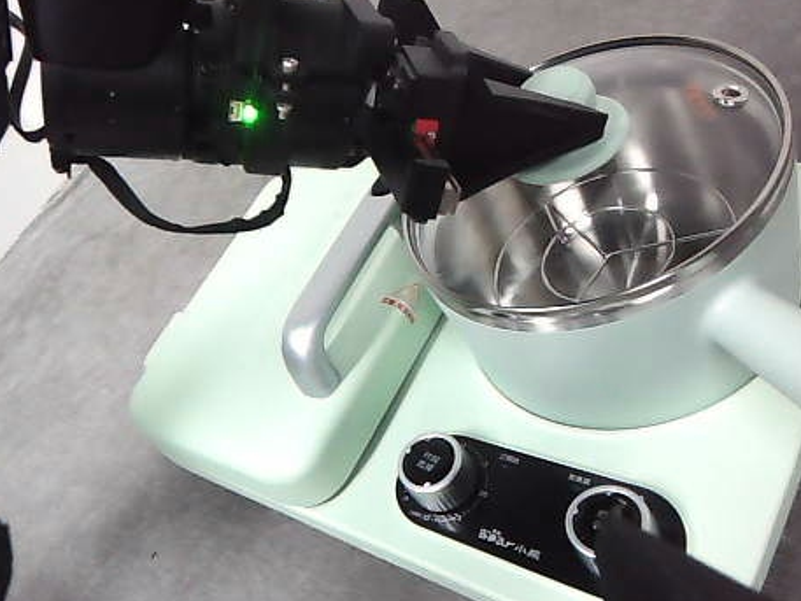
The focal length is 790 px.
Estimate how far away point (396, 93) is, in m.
0.275
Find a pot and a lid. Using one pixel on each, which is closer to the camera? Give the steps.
Pot: pixel (621, 321), depth ≈ 29.7 cm
Lid: pixel (605, 232), depth ≈ 35.5 cm
Compare the depths: 29.7 < 35.5
Answer: pot
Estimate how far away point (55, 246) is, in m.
0.868
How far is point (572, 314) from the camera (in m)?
0.299
